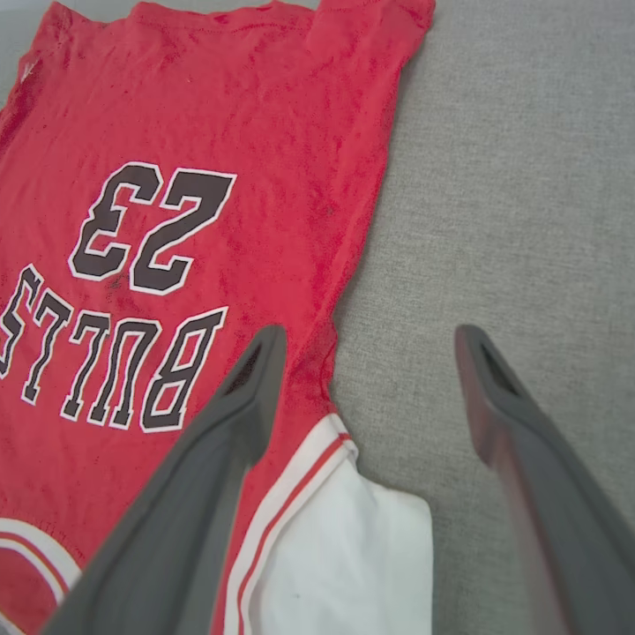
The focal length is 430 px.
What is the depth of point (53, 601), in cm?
21.0
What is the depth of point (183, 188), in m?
0.263
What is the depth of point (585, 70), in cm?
24.1
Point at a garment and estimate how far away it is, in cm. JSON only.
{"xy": [153, 214], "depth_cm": 26.1}
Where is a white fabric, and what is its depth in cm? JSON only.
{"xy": [346, 580], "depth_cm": 17.3}
